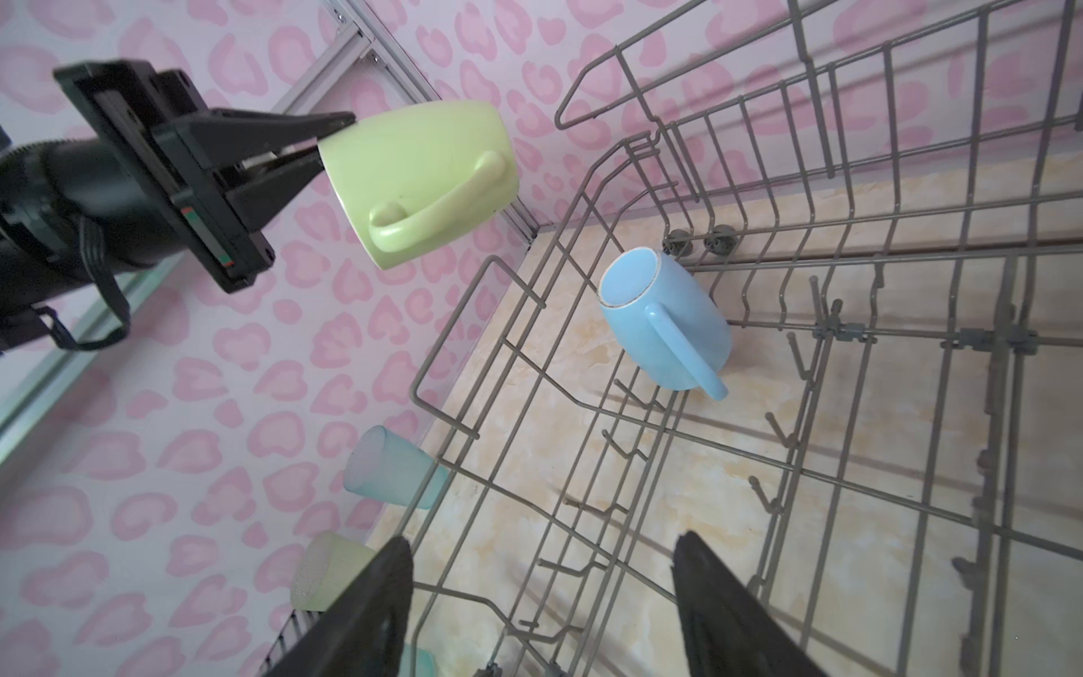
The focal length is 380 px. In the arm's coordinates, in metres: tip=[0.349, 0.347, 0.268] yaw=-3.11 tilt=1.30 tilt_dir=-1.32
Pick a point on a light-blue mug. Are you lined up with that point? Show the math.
Light-blue mug: at (667, 322)
Going straight down, the gripper lands at: (777, 656)
Gap right in the picture: about 0.024 m (measured parallel to the ground, though from here the point appears left of the landing spot)
Gap up in the picture: about 0.166 m
Picture right, in the arm's axes = (cos(yaw), sin(yaw)) = (cos(-3.11), sin(-3.11)) = (-1.000, -0.032)
Picture up, in the arm's axes = (-sin(yaw), cos(yaw)) = (0.032, -1.000)
Move = gap right * picture right + gap up * picture up = 0.024 * (-1.000, -0.032) + 0.166 * (0.032, -1.000) = (-0.019, -0.167) m
New position = tip + move = (0.349, 0.347) + (-0.019, -0.167) = (0.330, 0.180) m
Distance to move = sqrt((-0.019)^2 + (-0.167)^2) = 0.168 m
Lined up (within 0.02 m)? 0.168 >= 0.02, so no
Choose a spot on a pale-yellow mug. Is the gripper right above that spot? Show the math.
Pale-yellow mug: at (423, 172)
Going straight down, the gripper lands at: (777, 656)
Gap right in the picture: about -0.043 m
Gap up in the picture: about 0.181 m
Picture right, in the arm's axes = (cos(yaw), sin(yaw)) = (cos(-3.11), sin(-3.11)) = (-1.000, -0.032)
Picture up, in the arm's axes = (-sin(yaw), cos(yaw)) = (0.032, -1.000)
Move = gap right * picture right + gap up * picture up = -0.043 * (-1.000, -0.032) + 0.181 * (0.032, -1.000) = (0.049, -0.180) m
New position = tip + move = (0.349, 0.347) + (0.049, -0.180) = (0.398, 0.167) m
Distance to move = sqrt(0.049^2 + (-0.180)^2) = 0.187 m
Lined up (within 0.02 m)? 0.187 >= 0.02, so no
